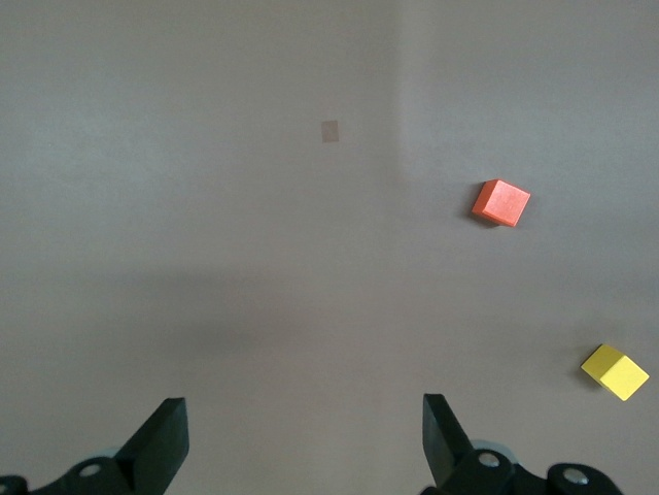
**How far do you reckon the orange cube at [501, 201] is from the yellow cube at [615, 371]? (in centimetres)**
Straight-line distance, the orange cube at [501, 201] to the yellow cube at [615, 371]: 29.1 centimetres.

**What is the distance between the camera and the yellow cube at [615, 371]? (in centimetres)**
From where the picture was taken, the yellow cube at [615, 371] is about 55.3 centimetres away.

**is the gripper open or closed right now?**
open

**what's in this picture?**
Two small coloured blocks, one red-orange and one yellow, lie on a plain grey surface with black gripper fingers at the bottom edge.

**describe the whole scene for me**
The camera looks down on a mostly bare grey surface with a faint small brownish square near the upper middle. A red-orange block and a yellow block sit apart on the right side. Two black gripper fingers reach in from the bottom with nothing between them.

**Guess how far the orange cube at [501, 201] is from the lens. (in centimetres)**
The camera's distance to the orange cube at [501, 201] comes out to 52.9 centimetres.

